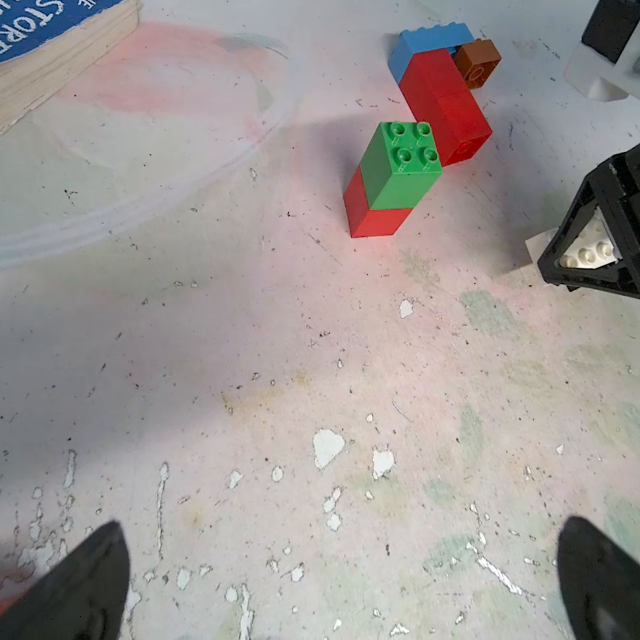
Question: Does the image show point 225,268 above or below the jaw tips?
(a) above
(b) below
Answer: a

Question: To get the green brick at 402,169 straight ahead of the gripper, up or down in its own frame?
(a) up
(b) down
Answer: a

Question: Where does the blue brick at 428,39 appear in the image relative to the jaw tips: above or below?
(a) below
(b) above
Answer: b

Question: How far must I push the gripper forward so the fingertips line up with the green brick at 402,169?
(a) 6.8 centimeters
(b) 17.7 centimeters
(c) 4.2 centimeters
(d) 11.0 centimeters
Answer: b

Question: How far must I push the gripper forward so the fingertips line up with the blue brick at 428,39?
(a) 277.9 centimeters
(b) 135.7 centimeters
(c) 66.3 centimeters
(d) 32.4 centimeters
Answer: d

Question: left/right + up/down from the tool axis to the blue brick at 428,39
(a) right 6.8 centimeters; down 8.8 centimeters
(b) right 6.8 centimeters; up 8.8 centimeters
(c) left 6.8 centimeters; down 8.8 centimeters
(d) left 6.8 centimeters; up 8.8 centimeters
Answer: b

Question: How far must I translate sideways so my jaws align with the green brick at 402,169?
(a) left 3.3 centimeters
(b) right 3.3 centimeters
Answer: b

